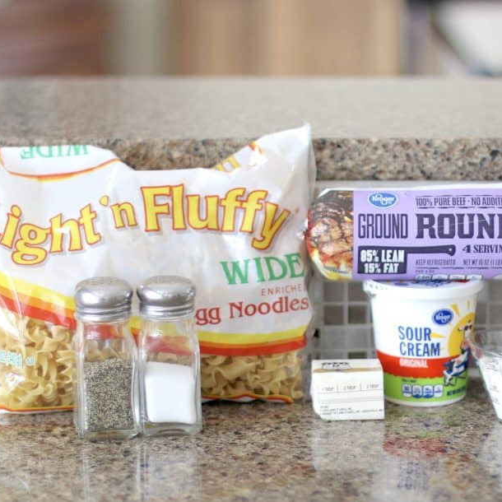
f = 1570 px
the stick of butter grip opening (m) = 0.043
larger by longest dimension, the sour cream lid @ [422, 289] vs the glass spice shaker @ [104, 361] = glass spice shaker
gripper opening for the glass spice shaker @ [104, 361] (m) = 0.039
